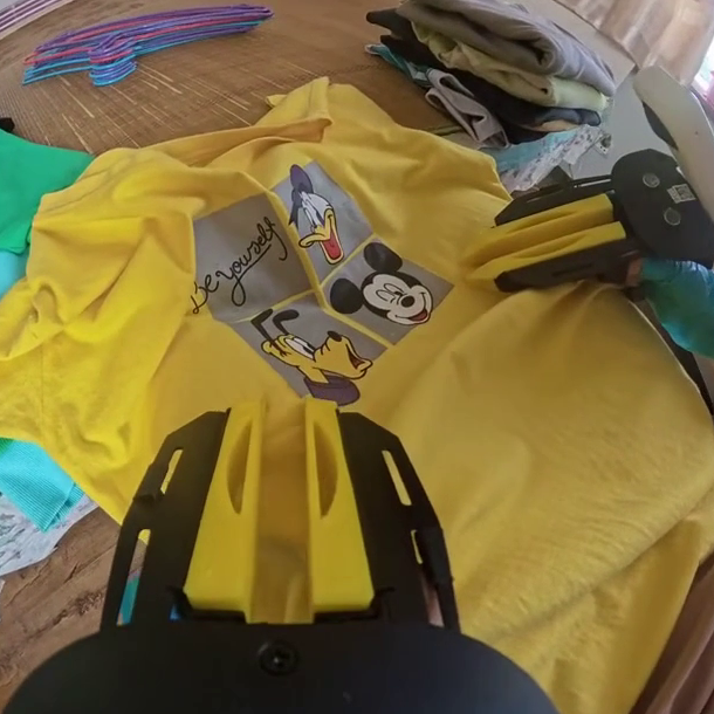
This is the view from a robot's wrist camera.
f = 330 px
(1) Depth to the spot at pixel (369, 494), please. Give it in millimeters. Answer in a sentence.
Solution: Measured from the camera, the spot at pixel (369, 494) is 82 mm away.
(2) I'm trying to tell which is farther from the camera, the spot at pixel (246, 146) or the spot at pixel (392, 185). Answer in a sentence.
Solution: Comparing how far the spot at pixel (246, 146) and the spot at pixel (392, 185) are from the camera, the farther is the spot at pixel (392, 185).
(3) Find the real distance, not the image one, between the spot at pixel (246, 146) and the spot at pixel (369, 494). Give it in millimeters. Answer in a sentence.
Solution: The distance of the spot at pixel (246, 146) from the spot at pixel (369, 494) is about 316 mm.
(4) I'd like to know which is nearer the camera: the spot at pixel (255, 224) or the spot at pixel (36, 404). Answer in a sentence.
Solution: Of the spot at pixel (255, 224) and the spot at pixel (36, 404), the shallower in depth is the spot at pixel (36, 404).
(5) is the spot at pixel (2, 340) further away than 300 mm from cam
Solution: No
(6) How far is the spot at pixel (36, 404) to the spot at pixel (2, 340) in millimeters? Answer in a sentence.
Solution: The straight-line distance between the spot at pixel (36, 404) and the spot at pixel (2, 340) is 53 mm.
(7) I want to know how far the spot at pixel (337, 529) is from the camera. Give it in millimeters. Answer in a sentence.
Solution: The spot at pixel (337, 529) has a depth from the camera of 71 mm.
